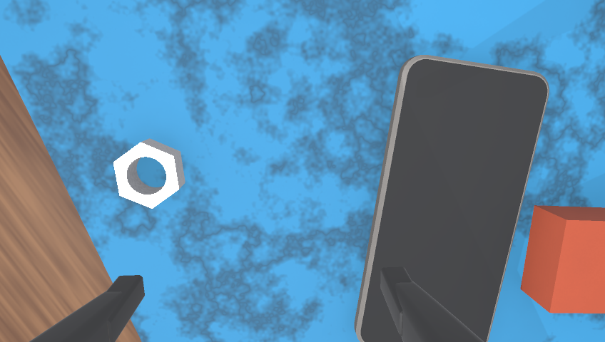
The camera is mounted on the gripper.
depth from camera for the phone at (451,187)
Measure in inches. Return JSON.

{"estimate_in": 7.7}

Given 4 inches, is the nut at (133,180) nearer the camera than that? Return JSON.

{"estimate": false}

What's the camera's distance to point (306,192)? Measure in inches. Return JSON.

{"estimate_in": 7.9}

